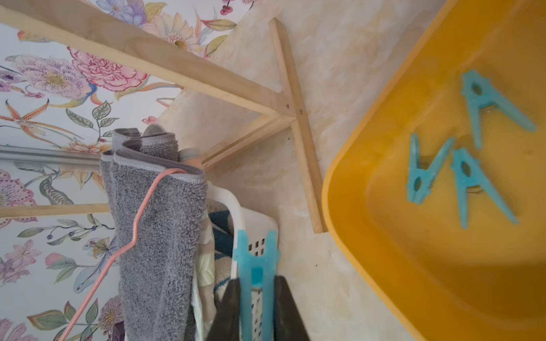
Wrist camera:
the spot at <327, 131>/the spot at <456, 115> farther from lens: the spot at <327, 131>
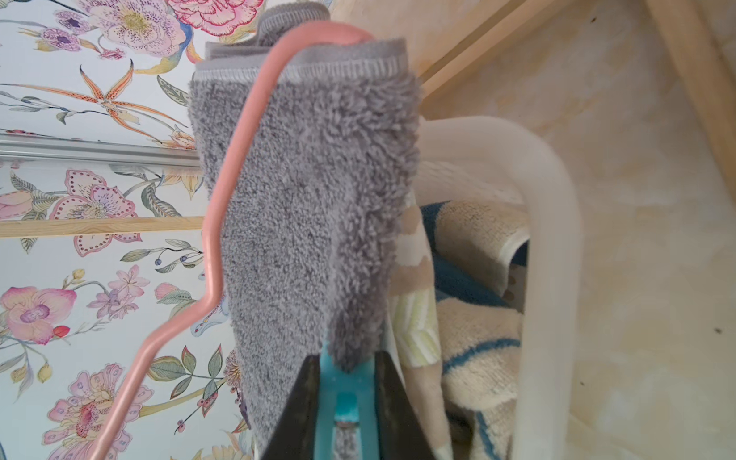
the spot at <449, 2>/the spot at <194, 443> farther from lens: the spot at <194, 443>
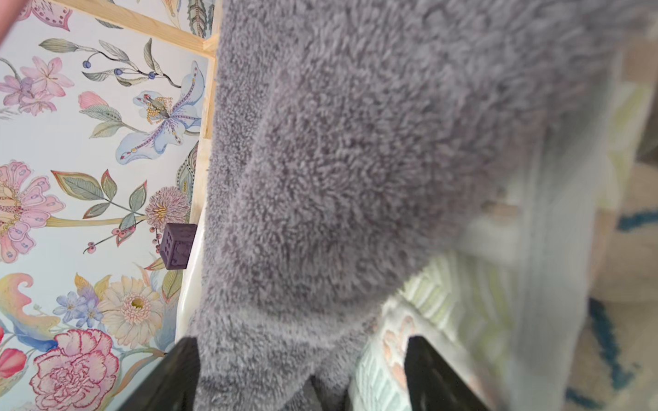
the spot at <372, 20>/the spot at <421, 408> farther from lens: the spot at <421, 408>
